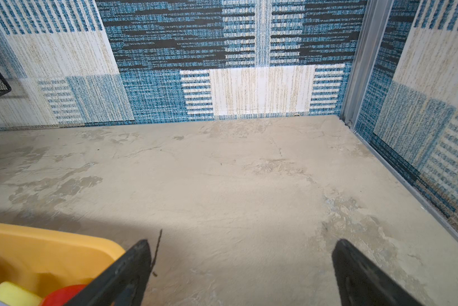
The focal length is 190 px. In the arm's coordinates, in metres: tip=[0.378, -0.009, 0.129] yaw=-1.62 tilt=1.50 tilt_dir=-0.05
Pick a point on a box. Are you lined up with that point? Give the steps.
Box: at (35, 249)
Spot straight below the gripper: below the picture
Error right in the picture ≈ -0.180 m
Error up in the picture ≈ 0.038 m
Picture right, in the arm's axes = (cos(yaw), sin(yaw)) = (cos(-1.62), sin(-1.62)) = (-0.049, -0.999)
Picture up, in the arm's axes = (-sin(yaw), cos(yaw)) = (0.999, -0.049)
Move = error right · picture right + error up · picture up = -0.180 · (-0.049, -0.999) + 0.038 · (0.999, -0.049) = (0.047, 0.178) m
Goal = tip + move = (0.378, -0.009) + (0.047, 0.178) = (0.425, 0.169) m
Length of the move = √(0.047² + 0.178²) = 0.184 m
Lined up (within 0.02 m)? 0.184 ≥ 0.02, so no
